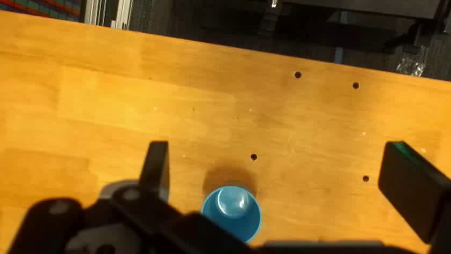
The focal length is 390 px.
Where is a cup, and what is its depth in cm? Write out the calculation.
Position in the image: (235, 210)
Edges: (210, 193), (260, 225)
Size in the image = √((260 - 210)² + (225 - 193)²) = 59 px
Physical size ≈ 8.1 cm
Depth = focal length · physical size / size in the image = 390 · 8.1 / 59 = 53.5 cm
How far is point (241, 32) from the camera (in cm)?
126.9
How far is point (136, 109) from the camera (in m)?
0.582
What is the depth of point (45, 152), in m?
0.606
